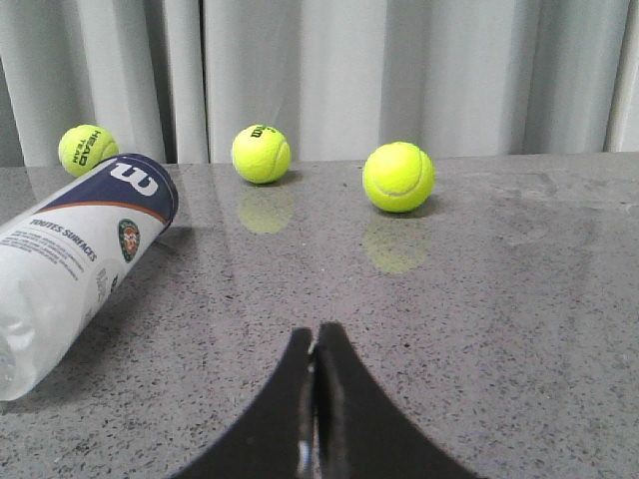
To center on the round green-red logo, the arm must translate left.
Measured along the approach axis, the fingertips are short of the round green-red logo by 21.9 centimeters.
